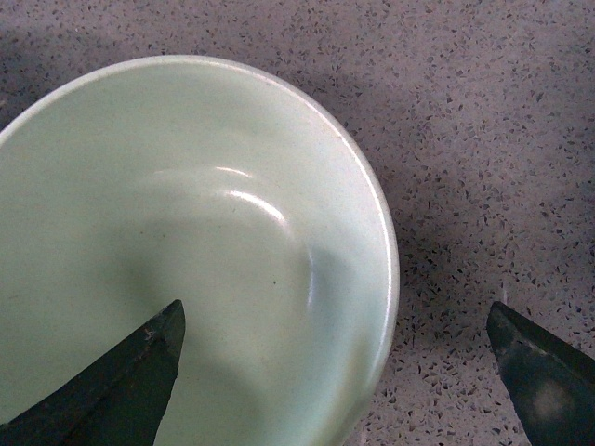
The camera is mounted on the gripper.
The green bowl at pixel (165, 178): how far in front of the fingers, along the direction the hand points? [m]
0.057 meters more.
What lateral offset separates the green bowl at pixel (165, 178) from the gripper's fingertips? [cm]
5.9 centimeters to the left, roughly.
